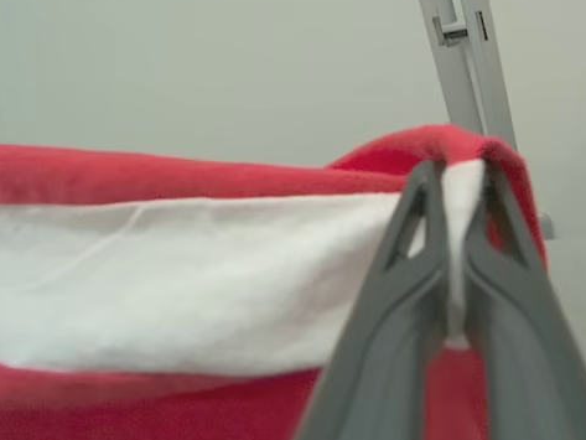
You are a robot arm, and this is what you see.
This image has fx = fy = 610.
Operator: camera to pixel (579, 268) longer than camera to pixel (465, 87)? (yes/no)
Robot: No
Operator: camera to pixel (405, 48) longer than camera to pixel (252, 232)? (yes/no)
Robot: Yes
Operator: camera to pixel (221, 269) longer than camera to pixel (423, 73)? (yes/no)
Robot: No
Operator: Find the distance between pixel (572, 53) and the camera. In mm, please.
Robot: 616 mm
